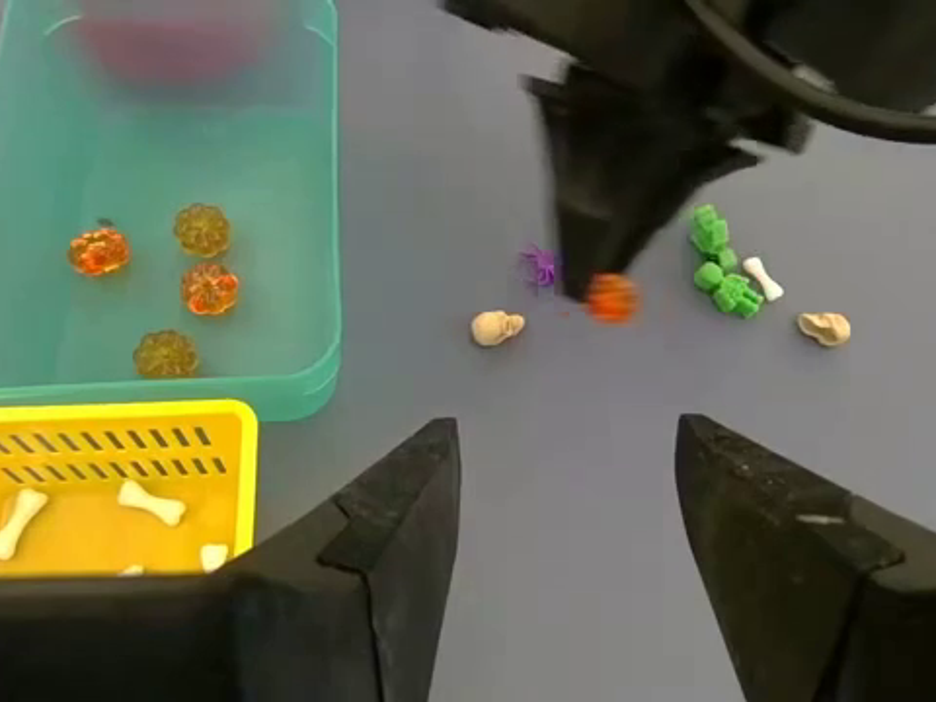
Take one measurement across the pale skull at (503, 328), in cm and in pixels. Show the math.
Actual span ≈ 2.5 cm
Edges: (470, 328), (523, 328)
Span in pixels = 523 - 470 = 53 px
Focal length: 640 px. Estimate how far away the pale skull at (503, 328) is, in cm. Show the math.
Distance = focal length · actual span / span in pixels = 640 · 2.5 / 53 = 30.2 cm
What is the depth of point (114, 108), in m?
0.316
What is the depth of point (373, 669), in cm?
5.9
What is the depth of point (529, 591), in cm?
25.0
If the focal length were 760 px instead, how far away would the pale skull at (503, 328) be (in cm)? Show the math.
Distance = focal length · actual span / span in pixels = 760 · 2.5 / 53 = 35.8 cm
